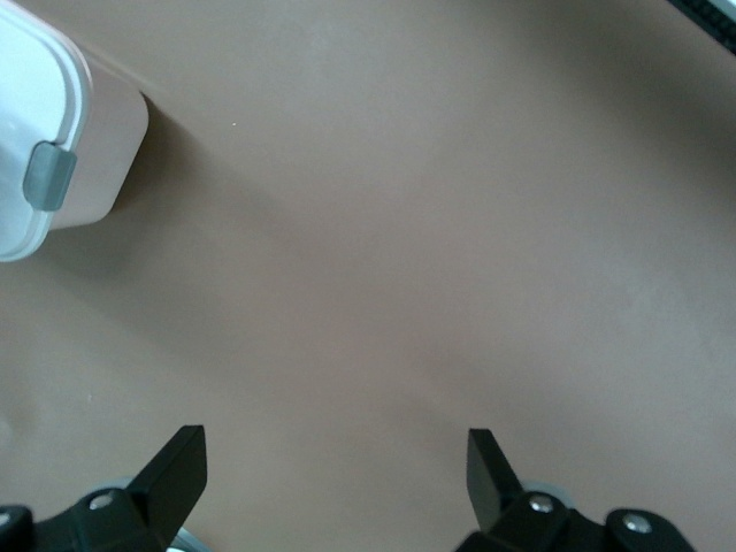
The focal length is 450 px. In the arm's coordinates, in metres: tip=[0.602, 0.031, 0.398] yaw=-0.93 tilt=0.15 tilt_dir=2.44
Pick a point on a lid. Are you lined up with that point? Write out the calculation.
Lid: pixel (44, 71)
Where the gripper would land: (405, 278)
Gap right in the picture ≈ -0.319 m
Gap up in the picture ≈ 0.213 m
Picture right, in the arm's axes = (cos(yaw), sin(yaw)) = (cos(-0.93), sin(-0.93)) = (0.598, -0.802)
Picture up, in the arm's axes = (-sin(yaw), cos(yaw)) = (0.802, 0.598)
Move = gap right × picture right + gap up × picture up = -0.319 × (0.598, -0.802) + 0.213 × (0.802, 0.598) = (-0.020, 0.383) m
Target = tip + move = (0.602, 0.031) + (-0.020, 0.383) = (0.582, 0.414) m
Length of the move = √((-0.020)² + 0.383²) = 0.384 m
Lined up (within 0.02 m)? 0.384 ≥ 0.02, so no
